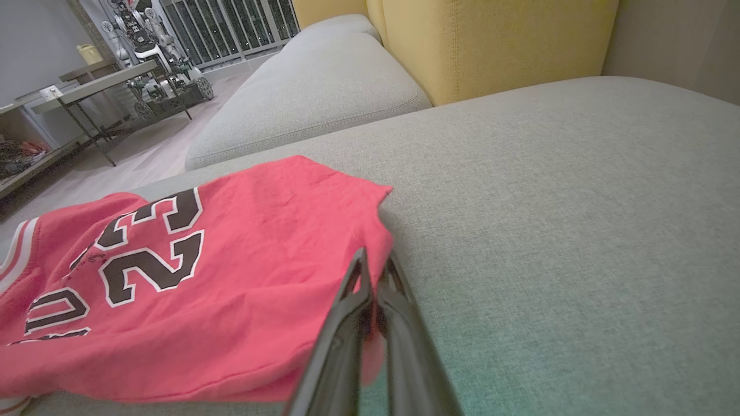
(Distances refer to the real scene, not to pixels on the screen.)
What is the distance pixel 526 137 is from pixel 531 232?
13.3 centimetres

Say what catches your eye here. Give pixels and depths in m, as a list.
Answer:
- yellow backrest [492, 40]: 0.469 m

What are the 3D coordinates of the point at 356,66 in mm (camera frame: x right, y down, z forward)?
(-35, -433, 744)

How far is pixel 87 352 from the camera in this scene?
0.138 m

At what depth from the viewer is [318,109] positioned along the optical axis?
579 millimetres

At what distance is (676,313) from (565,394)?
0.076m

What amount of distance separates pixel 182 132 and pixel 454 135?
2391 mm

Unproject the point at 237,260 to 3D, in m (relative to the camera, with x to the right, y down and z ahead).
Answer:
(-0.082, 0.018, 0.175)

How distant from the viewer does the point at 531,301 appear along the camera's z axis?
0.511 ft

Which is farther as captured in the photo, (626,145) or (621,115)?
(621,115)

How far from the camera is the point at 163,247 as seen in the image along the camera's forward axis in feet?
0.665

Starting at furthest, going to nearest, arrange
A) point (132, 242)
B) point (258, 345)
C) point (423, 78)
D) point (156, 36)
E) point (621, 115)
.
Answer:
1. point (156, 36)
2. point (423, 78)
3. point (621, 115)
4. point (132, 242)
5. point (258, 345)

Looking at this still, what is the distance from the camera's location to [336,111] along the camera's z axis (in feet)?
1.862

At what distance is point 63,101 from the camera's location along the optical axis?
5.127 ft

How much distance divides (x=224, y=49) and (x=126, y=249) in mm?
4334

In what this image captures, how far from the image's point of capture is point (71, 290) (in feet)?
0.628

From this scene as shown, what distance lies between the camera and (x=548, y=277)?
16.4 cm

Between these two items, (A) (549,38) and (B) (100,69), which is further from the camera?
(B) (100,69)
